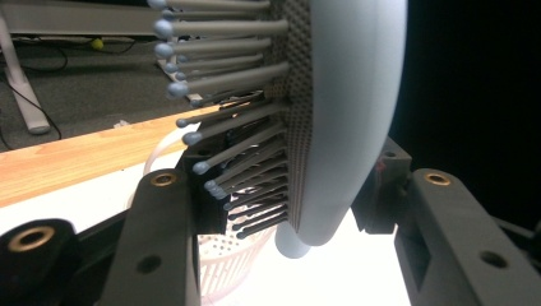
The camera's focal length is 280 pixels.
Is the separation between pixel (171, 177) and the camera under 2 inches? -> no
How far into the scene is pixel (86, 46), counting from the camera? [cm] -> 166.0 centimetres
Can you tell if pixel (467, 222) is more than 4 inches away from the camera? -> no
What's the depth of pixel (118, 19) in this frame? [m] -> 1.369 metres
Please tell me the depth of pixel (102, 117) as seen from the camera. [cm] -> 128.6 centimetres
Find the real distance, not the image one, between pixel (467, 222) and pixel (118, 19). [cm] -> 168.1 centimetres
